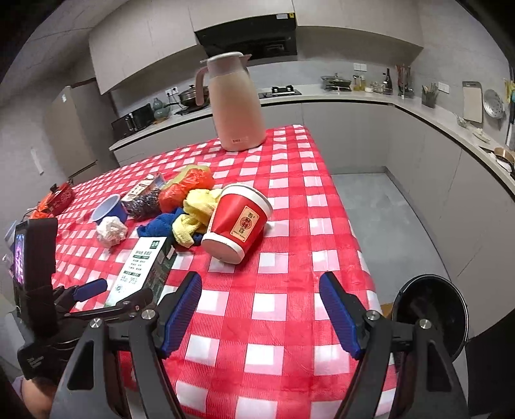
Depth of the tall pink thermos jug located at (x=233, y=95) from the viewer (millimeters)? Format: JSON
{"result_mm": 386}
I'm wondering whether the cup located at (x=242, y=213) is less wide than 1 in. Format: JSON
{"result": false}
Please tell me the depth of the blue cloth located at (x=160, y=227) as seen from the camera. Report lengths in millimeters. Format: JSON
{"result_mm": 254}
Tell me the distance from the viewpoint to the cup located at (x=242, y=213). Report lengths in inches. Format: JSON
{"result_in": 8.8}
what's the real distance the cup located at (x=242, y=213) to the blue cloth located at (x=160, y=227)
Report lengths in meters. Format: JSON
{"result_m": 0.125}
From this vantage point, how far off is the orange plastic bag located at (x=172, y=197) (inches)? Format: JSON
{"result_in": 11.5}
